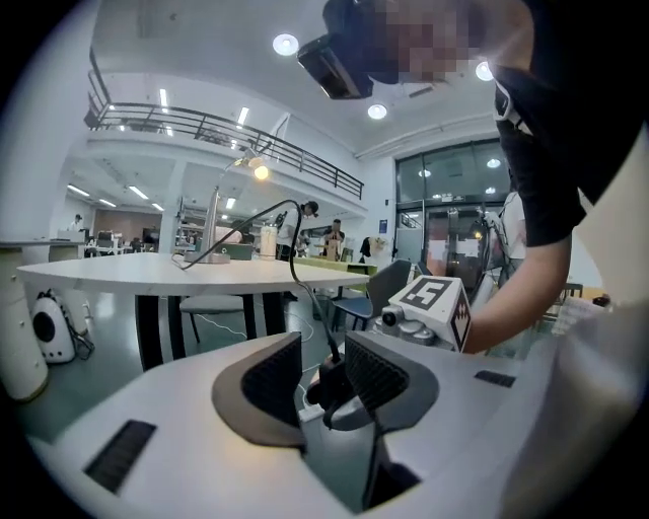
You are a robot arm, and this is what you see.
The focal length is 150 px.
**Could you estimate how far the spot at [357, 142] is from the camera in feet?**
16.2 ft

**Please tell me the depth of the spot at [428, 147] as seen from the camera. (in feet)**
11.8 ft

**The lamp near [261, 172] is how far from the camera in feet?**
1.7 ft

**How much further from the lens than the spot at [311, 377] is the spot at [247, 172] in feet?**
6.2 ft

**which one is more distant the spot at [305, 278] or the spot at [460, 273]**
The spot at [460, 273]

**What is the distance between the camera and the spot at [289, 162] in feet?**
11.7 ft

